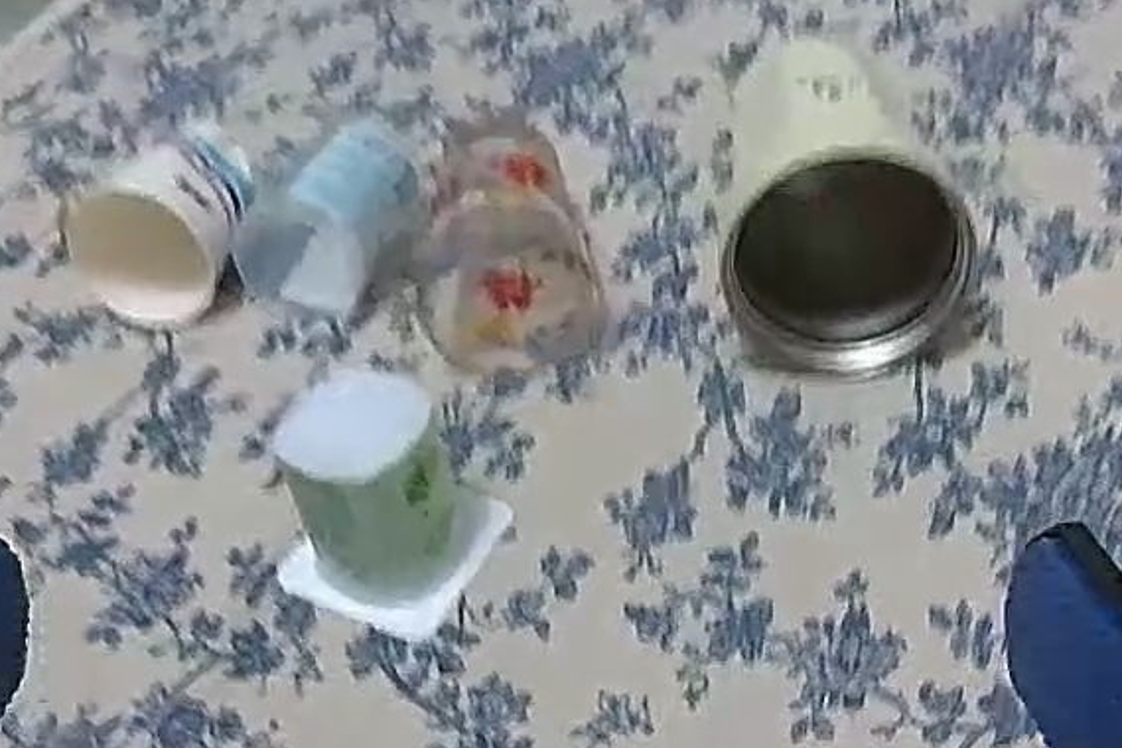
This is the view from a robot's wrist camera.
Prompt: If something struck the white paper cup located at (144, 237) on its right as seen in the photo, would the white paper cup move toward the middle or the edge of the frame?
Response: The edge

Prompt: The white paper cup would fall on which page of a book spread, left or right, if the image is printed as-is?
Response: Left

